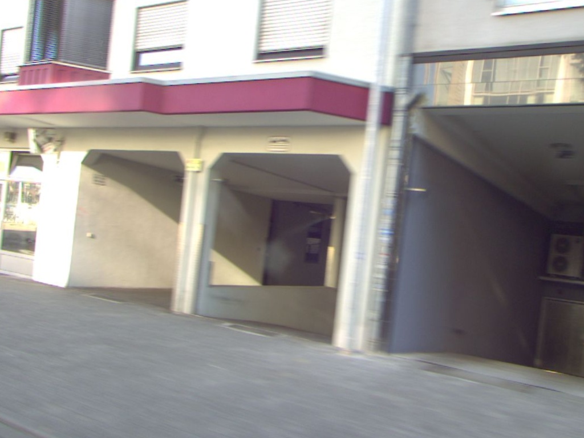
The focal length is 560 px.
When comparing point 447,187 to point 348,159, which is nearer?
point 348,159

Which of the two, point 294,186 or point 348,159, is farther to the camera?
point 294,186

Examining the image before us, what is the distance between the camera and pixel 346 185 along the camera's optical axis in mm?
12769

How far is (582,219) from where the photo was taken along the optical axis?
17.6 meters

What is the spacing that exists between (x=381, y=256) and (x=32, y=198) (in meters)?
11.8

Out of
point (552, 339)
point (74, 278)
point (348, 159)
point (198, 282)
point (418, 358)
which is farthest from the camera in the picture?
point (552, 339)

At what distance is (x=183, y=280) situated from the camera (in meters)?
10.5

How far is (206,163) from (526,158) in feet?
21.4

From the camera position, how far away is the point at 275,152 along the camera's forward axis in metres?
9.62

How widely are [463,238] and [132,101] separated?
6.44 meters

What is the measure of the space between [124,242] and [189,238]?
150 inches

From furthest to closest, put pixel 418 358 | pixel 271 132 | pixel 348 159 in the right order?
pixel 271 132
pixel 348 159
pixel 418 358

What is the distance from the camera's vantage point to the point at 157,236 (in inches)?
572

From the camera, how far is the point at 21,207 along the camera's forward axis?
1386cm

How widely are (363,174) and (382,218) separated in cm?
71

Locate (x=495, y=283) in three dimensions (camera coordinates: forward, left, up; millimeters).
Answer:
(12953, -4841, -1456)

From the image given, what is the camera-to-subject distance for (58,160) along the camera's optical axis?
42.8 feet

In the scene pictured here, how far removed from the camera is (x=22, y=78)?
41.7ft

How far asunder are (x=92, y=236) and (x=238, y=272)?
17.0 feet

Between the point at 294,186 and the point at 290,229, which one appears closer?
the point at 294,186

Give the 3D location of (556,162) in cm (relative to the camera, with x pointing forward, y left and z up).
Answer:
(1152, -556, 115)

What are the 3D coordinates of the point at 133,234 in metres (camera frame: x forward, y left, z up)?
(13.97, 3.80, -0.38)

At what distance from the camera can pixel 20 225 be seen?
52.5 feet
